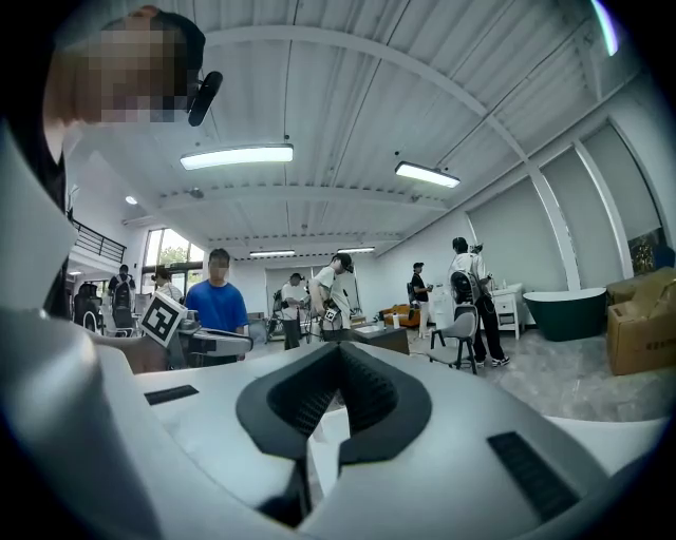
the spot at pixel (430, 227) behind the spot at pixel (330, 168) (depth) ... 1.88m
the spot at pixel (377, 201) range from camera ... 2.71m
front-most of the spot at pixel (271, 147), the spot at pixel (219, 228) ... The spot at pixel (271, 147)
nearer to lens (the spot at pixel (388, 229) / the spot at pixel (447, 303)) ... The spot at pixel (447, 303)
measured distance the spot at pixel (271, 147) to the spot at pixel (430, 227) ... 4.23m
